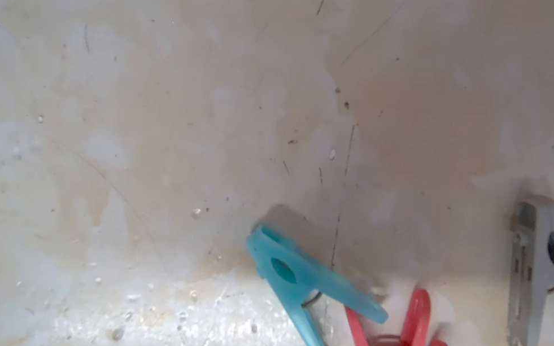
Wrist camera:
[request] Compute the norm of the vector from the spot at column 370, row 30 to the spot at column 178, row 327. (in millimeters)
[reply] 126 mm
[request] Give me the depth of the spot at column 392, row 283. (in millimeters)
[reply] 146 mm
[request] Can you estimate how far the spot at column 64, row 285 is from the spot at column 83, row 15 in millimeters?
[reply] 94 mm
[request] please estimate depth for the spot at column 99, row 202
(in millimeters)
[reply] 141 mm
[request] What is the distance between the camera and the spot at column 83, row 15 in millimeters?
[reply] 134 mm
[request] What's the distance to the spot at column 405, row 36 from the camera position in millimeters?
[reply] 136 mm
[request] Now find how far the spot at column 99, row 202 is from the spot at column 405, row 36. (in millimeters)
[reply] 124 mm
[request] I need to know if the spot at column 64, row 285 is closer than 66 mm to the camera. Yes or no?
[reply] no
